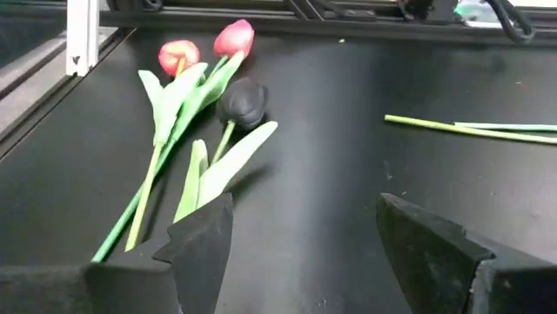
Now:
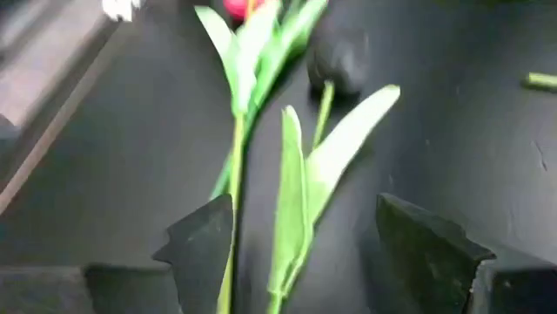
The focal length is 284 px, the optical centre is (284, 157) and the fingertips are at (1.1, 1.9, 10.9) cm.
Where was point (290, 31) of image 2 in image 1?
[207, 85]
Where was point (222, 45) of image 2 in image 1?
[154, 96]
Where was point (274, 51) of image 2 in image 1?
[194, 100]
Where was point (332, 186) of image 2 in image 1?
[218, 194]
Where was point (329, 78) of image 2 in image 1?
[230, 117]
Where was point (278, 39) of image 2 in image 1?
[198, 91]
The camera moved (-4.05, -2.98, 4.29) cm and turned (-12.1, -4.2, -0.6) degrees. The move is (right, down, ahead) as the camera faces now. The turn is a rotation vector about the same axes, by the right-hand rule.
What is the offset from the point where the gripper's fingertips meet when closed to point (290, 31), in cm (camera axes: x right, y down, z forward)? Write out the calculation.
Match in image 1: (207, 85)
Lens distortion: small
Corrected for the turn = (207, 85) rotated by (12.1, 4.2, 0.6) degrees = (225, 18)
Disparity in x = 225 − 290 = -65 px
Pixels from centre = 225 − 284 = -59 px
Depth = (focal length × move right − pixels from centre × move ahead) ÷ disparity = (284 × (-4.05) − (-59) × 4.29) ÷ (-65) = (-1150.2 − (-253.11)) ÷ (-65) = -897.09 ÷ (-65) = 13.8 cm
Right of the camera = (x − centre x) × depth ÷ focal length = (290 − 284) × 13.8 ÷ 284 = 0.3 cm
Down from the camera = (y − centre y) × depth ÷ focal length = (31 − 157) × 13.8 ÷ 284 = -6.1 cm
Offset = (right, down, depth) − fingertips = (0.3, -6.1, 13.8) − (1.1, 1.9, 10.9) = (-0.8, -8.0, 2.9) cm
Is that point where the fingertips would close? no
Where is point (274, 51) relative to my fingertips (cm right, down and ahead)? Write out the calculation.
Match in image 1: (194, 100)
Lens distortion: small
Corrected for the turn = (194, 100) rotated by (12.1, 4.2, 0.6) degrees = (212, 35)
Disparity in x = 212 − 274 = -62 px
Pixels from centre = 212 − 284 = -72 px
Depth = (focal length × move right − pixels from centre × move ahead) ÷ disparity = (284 × (-4.05) − (-72) × 4.29) ÷ (-62) = (-1150.2 − (-308.88)) ÷ (-62) = -841.32 ÷ (-62) = 13.6 cm
Right of the camera = (x − centre x) × depth ÷ focal length = (274 − 284) × 13.6 ÷ 284 = -0.5 cm
Down from the camera = (y − centre y) × depth ÷ focal length = (51 − 157) × 13.6 ÷ 284 = -5.1 cm
Offset = (right, down, depth) − fingertips = (-0.5, -5.1, 13.6) − (1.1, 1.9, 10.9) = (-1.6, -7.0, 2.7) cm
Is that point where the fingertips would close? no
